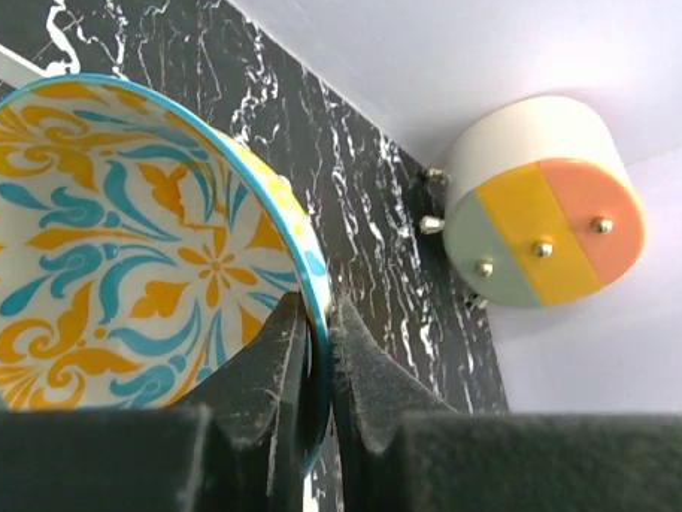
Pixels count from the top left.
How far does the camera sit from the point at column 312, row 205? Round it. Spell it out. Fifty-seven centimetres
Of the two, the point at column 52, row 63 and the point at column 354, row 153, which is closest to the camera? The point at column 52, row 63
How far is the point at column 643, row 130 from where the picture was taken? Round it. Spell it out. Eighty-six centimetres
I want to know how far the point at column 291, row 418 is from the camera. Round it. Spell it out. Eight centimetres
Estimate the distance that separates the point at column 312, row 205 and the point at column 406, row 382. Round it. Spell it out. Forty-eight centimetres
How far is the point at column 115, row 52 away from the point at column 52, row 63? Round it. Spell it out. Six centimetres
